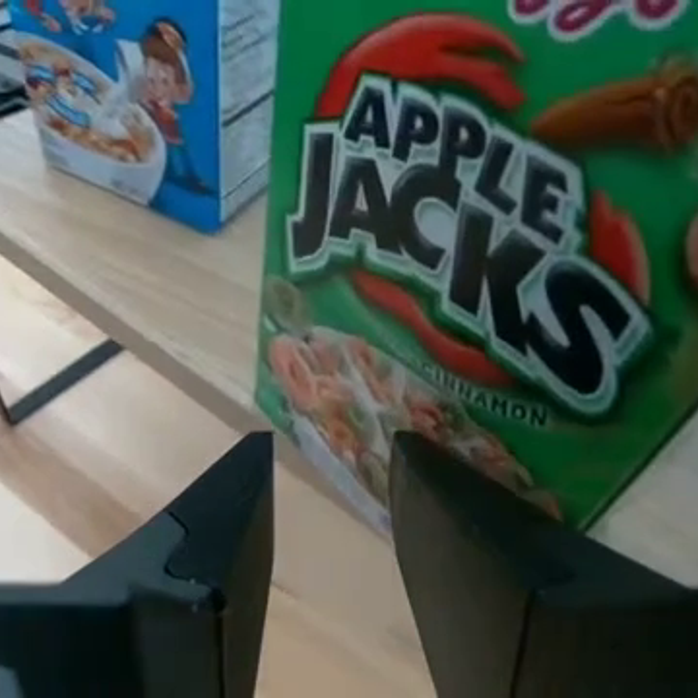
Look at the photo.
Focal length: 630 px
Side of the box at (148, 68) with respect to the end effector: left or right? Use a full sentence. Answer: To line up with the box at (148, 68), the gripper must shift left.
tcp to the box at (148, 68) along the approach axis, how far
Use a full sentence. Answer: Moving straight along its axis, the tool tip reaches the level of the box at (148, 68) after 86 millimetres.
